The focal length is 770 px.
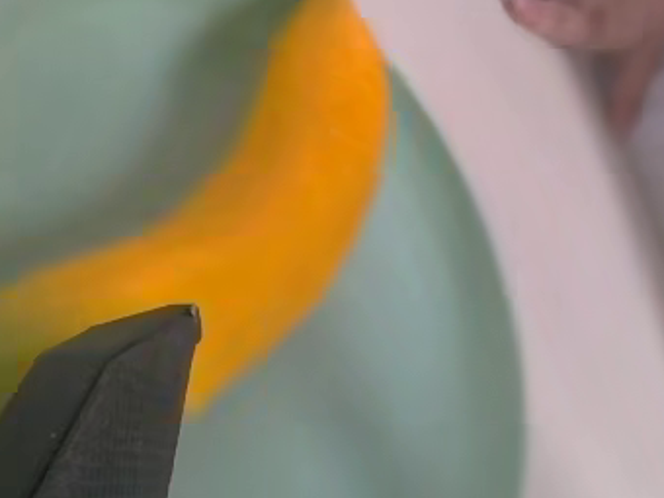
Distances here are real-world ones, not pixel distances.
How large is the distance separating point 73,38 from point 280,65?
0.169ft

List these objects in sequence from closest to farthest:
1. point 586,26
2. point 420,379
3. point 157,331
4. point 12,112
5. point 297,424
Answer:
point 157,331
point 12,112
point 297,424
point 420,379
point 586,26

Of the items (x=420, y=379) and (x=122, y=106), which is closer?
(x=122, y=106)

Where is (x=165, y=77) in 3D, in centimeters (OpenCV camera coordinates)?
(-4.3, -4.4, 20.5)

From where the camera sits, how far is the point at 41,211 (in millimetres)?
162

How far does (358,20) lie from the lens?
0.222 metres

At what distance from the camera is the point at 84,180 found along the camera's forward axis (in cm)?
17.5

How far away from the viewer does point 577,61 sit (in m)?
0.533

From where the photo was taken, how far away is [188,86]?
0.691 ft

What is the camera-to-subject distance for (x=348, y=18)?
8.59 inches

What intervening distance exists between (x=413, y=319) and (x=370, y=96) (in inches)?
3.15

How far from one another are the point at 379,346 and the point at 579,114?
1.060 feet

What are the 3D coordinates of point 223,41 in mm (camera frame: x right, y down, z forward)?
(-30, -58, 223)

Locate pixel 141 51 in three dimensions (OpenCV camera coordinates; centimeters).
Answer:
(-4.7, -5.0, 20.0)

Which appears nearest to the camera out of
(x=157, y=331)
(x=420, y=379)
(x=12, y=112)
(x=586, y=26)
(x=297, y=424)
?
(x=157, y=331)

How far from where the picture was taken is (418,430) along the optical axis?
0.772ft

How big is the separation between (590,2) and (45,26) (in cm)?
37.6

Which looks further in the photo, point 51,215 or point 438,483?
point 438,483

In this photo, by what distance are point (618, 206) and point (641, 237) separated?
0.034m

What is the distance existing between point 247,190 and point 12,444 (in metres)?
0.111

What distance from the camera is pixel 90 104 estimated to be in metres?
0.183

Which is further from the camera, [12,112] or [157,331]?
[12,112]

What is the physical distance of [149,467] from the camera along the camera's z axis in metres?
0.086
